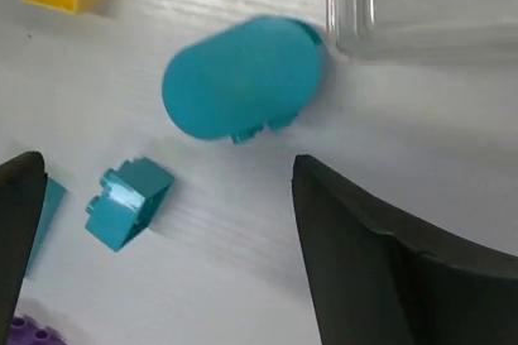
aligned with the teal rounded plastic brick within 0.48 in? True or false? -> false
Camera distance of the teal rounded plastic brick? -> approximately 7 in
